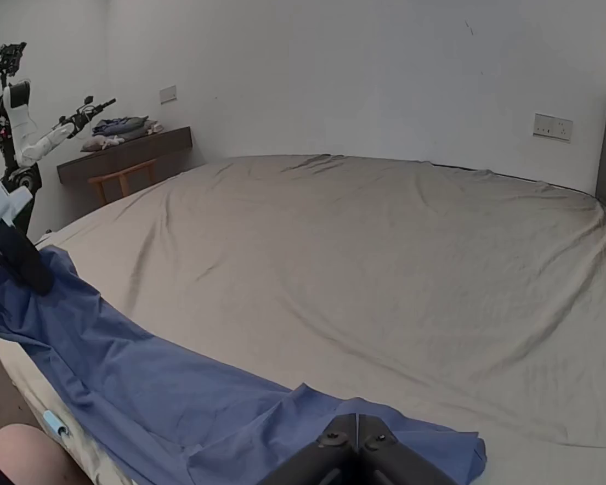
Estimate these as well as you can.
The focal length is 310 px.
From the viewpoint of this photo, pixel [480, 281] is 17.5 in away.
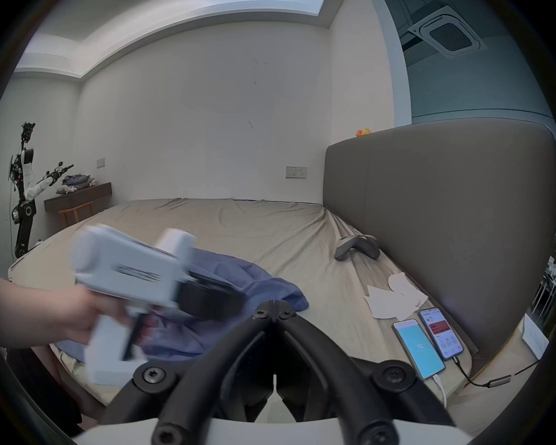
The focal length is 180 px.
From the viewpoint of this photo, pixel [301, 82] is 46.3 in away.
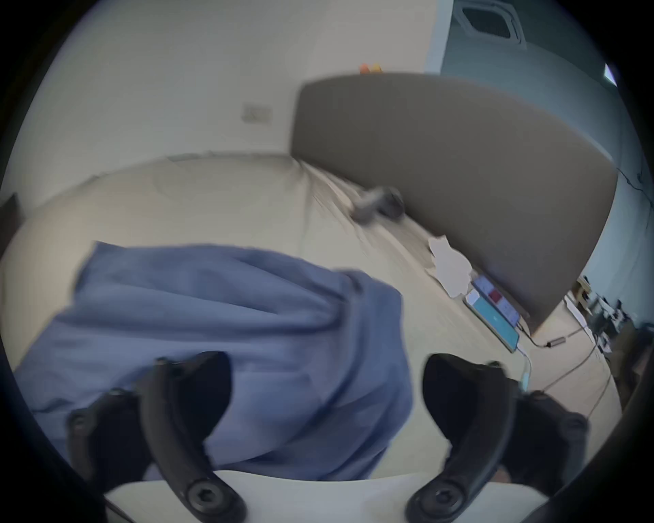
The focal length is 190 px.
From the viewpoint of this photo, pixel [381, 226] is 17.6 in away.
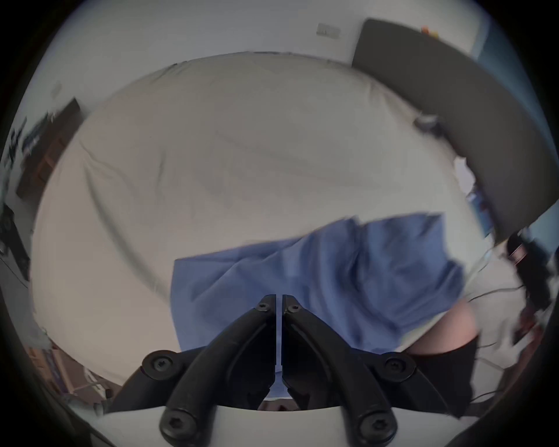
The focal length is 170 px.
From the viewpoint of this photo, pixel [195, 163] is 10.0 in away.
